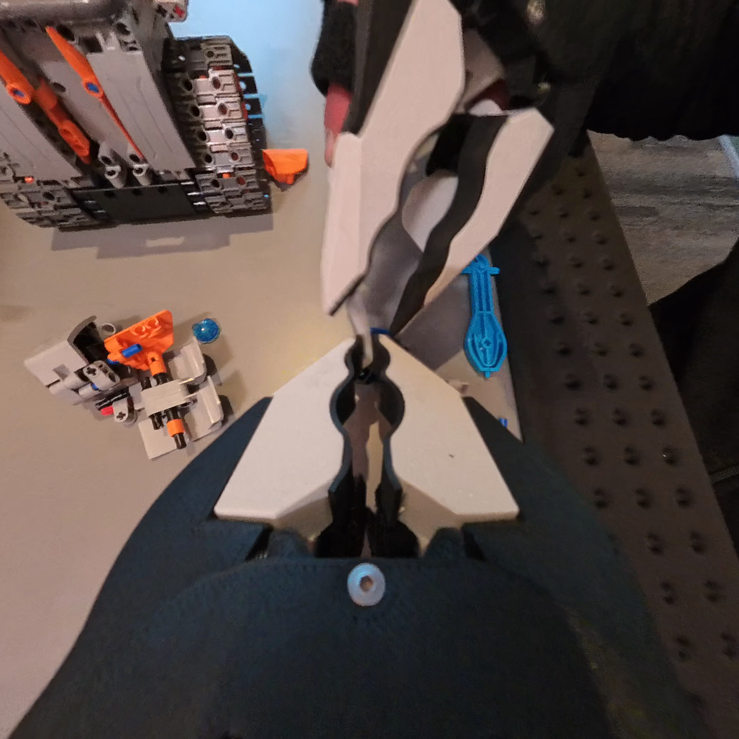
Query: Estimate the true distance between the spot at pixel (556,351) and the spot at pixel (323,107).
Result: 290 mm
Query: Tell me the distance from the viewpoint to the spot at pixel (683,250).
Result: 1236 mm
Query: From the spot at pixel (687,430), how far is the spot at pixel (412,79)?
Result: 228 mm
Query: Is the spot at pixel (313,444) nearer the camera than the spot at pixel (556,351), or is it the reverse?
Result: The spot at pixel (313,444)
